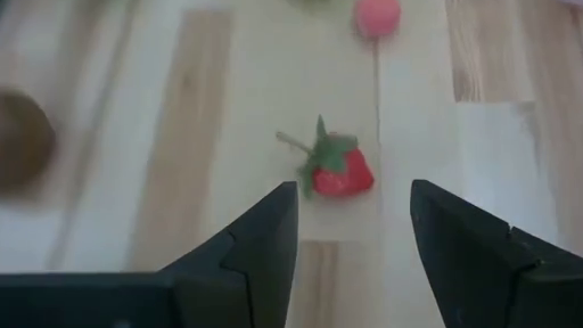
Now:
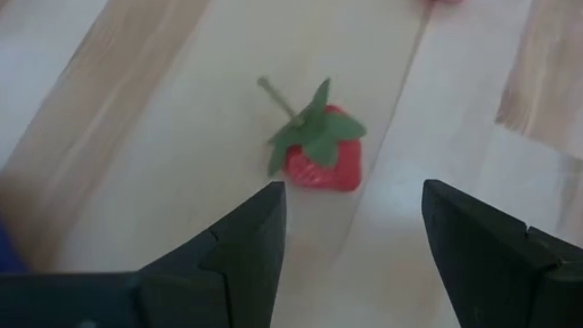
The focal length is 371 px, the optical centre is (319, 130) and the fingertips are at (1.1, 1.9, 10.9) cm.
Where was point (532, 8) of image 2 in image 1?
[448, 11]
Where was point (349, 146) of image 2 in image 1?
[352, 154]
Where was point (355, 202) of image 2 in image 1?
[377, 196]
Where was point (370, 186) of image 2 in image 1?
[383, 177]
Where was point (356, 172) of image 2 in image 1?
[367, 171]
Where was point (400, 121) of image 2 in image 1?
[385, 125]
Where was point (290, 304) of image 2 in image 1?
[351, 301]
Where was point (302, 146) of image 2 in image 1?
[320, 165]
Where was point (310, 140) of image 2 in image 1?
[324, 160]
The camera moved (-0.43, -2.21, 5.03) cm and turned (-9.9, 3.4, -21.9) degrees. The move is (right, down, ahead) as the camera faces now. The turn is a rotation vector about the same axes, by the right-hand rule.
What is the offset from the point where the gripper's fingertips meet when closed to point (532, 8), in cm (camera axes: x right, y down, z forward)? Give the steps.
In image 1: (448, 11)
Lens distortion: small
Without the rotation = (448, 11) rotated by (9.9, -3.4, 21.9) degrees = (480, -3)
Shift in x = 480 - 532 = -52 px
Pixels from centre = 480 - 319 = 161 px
Depth = (focal length * move right - pixels from centre * move ahead) / shift = (371 * (-0.43) - 161 * 5.03) / (-52) = (-159.53 - 809.83) / (-52) = -969.36 / (-52) = 18.6 cm
Right of the camera = (x - centre x) * depth / focal length = (532 - 319) * 18.6 / 371 = 10.7 cm
Down from the camera = (y - centre y) * depth / focal length = (8 - 130) * 18.6 / 371 = -6.1 cm
From the fingertips = (right, down, depth) - fingertips = (10.7, -6.1, 18.6) - (1.1, 1.9, 10.9) = (9.6, -8.0, 7.7) cm
Between the fingers? no
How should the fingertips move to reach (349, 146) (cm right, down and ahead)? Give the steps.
In image 1: (352, 154)
Lens distortion: small
Without the rotation = (352, 154) rotated by (9.9, -3.4, 21.9) degrees = (331, 98)
Shift in y = 98 - 146 = -48 px
Pixels from centre = 98 - 130 = -32 px
Depth = (focal length * move down - pixels from centre * move ahead) / shift = (371 * (-2.21) - (-32) * 5.03) / (-48) = (-819.91 - (-160.96)) / (-48) = -658.95 / (-48) = 13.7 cm
Right of the camera = (x - centre x) * depth / focal length = (349 - 319) * 13.7 / 371 = 1.1 cm
Down from the camera = (y - centre y) * depth / focal length = (146 - 130) * 13.7 / 371 = 0.6 cm
From the fingertips = (right, down, depth) - fingertips = (1.1, 0.6, 13.7) - (1.1, 1.9, 10.9) = (0.0, -1.3, 2.8) cm
Between the fingers? no
